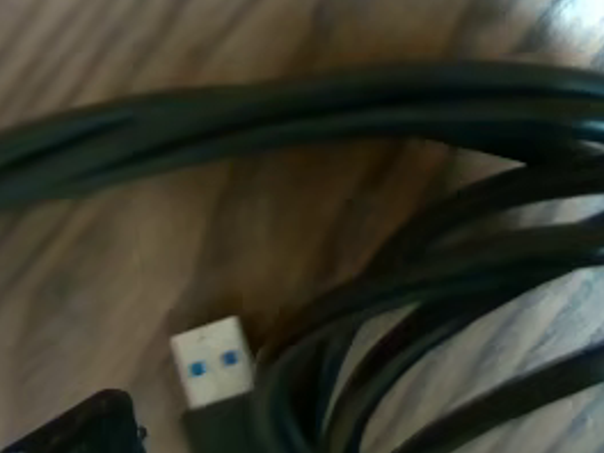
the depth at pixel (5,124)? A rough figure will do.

5 in

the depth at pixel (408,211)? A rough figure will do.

5 in

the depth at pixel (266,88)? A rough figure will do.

4 in

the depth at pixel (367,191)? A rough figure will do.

5 in

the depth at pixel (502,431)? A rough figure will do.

5 in

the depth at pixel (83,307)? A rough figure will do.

5 in

